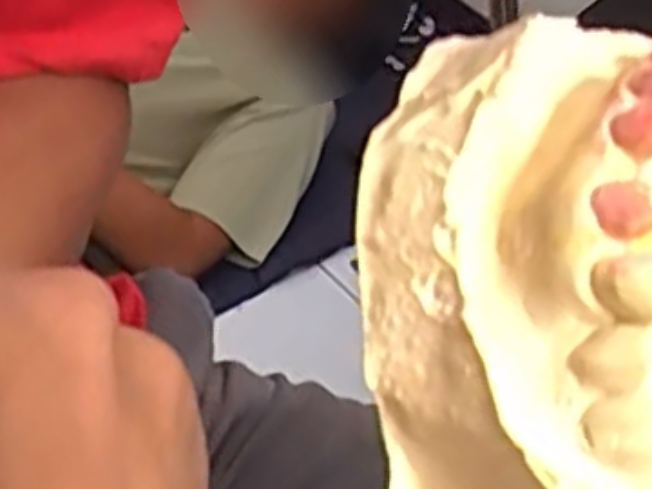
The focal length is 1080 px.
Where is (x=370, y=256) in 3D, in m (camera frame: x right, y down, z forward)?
(0.005, 0.001, 0.119)

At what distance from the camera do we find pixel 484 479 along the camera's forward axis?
0.380 ft

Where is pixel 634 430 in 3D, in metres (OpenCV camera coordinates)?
(0.029, 0.018, 0.104)

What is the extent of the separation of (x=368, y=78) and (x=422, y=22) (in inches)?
5.06

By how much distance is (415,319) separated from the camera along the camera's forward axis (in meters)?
0.116

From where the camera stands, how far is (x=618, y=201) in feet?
0.336

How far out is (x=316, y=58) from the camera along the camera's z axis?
1637mm

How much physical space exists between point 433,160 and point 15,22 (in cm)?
23.6

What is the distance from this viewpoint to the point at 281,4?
1.646 metres

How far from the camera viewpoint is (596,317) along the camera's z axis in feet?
0.349

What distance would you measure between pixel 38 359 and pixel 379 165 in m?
0.046

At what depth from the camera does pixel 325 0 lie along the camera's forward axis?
5.324 ft

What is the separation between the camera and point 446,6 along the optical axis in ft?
5.350

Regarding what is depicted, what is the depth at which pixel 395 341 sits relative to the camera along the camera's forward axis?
11.8 centimetres

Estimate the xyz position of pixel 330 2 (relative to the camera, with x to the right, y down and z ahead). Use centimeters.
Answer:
(0.6, -35.9, 162.1)

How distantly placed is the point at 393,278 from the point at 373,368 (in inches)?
0.44

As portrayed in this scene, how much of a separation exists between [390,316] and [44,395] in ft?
0.133

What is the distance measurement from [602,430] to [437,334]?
19 mm
